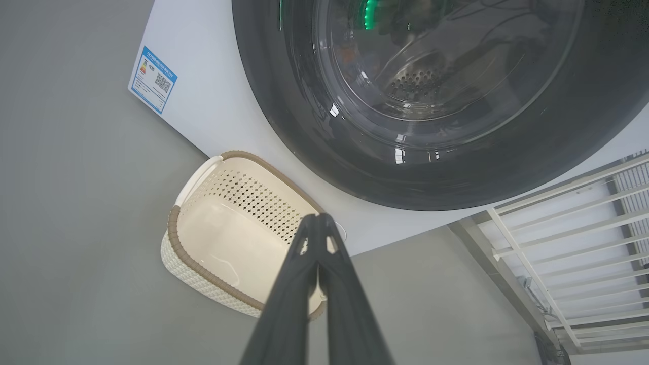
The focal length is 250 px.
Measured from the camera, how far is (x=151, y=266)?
14.99 inches

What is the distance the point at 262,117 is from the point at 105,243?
298 mm

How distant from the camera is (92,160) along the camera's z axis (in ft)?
1.264

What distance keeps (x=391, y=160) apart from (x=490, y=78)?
0.167 meters

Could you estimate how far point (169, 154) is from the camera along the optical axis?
483mm

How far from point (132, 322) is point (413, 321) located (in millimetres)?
760

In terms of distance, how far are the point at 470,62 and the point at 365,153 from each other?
0.184 meters

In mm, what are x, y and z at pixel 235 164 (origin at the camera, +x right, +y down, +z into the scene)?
(-160, -22, 450)

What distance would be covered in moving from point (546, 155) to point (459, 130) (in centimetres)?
10.9

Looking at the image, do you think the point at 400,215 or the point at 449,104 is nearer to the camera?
the point at 449,104

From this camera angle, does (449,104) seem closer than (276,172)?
Yes

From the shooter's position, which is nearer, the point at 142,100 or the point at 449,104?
the point at 449,104

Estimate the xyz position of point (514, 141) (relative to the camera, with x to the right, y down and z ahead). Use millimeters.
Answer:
(246, -46, 317)

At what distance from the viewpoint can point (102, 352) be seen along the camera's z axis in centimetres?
29.4

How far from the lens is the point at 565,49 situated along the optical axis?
0.255 m

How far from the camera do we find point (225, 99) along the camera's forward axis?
0.414 metres

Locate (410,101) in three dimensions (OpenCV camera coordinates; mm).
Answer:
(129, -113, 371)

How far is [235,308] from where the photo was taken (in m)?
0.396

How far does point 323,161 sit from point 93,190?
14.06 inches

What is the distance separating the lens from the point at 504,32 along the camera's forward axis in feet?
0.920

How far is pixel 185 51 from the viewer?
0.379 m
